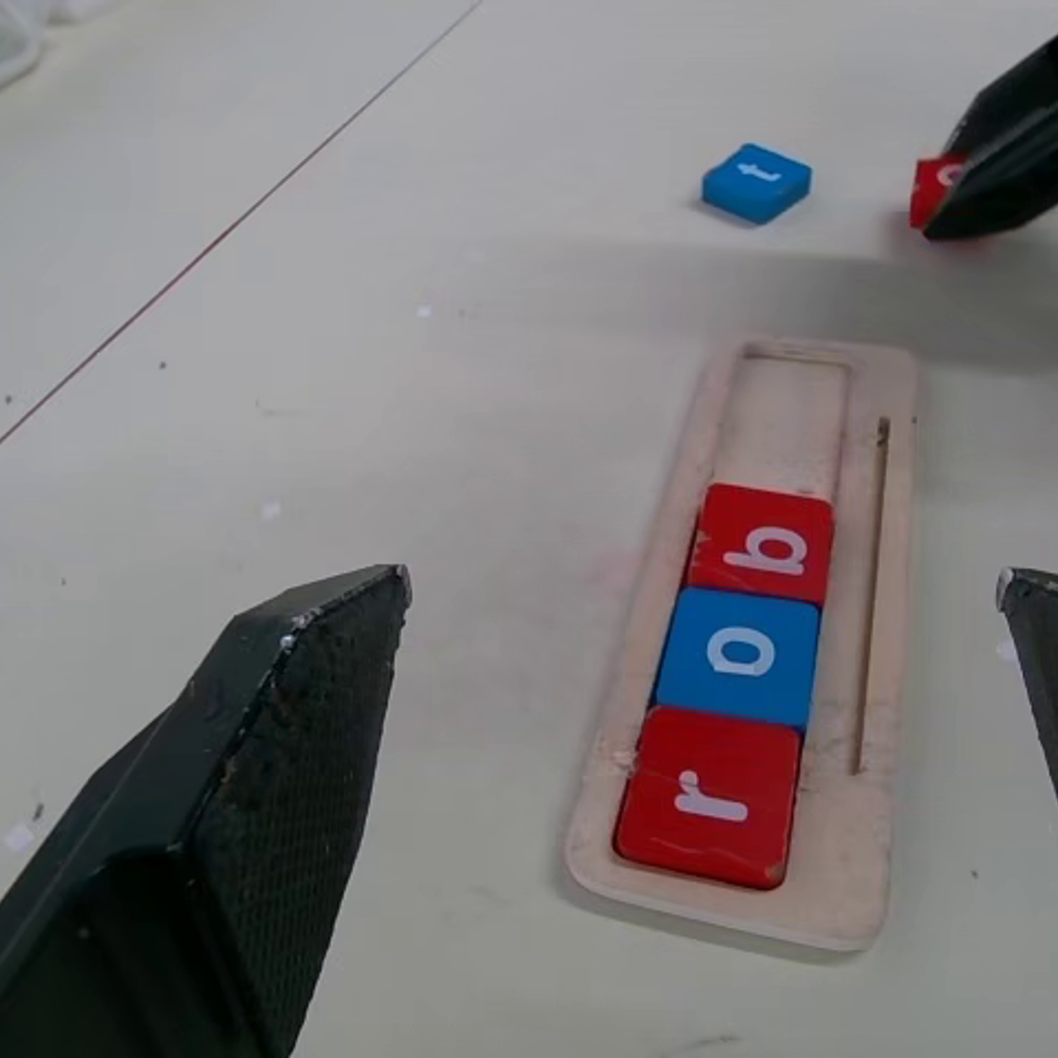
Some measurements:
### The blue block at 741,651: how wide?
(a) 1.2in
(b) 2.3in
(a) 1.2in

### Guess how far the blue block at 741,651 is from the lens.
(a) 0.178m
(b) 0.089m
(a) 0.178m

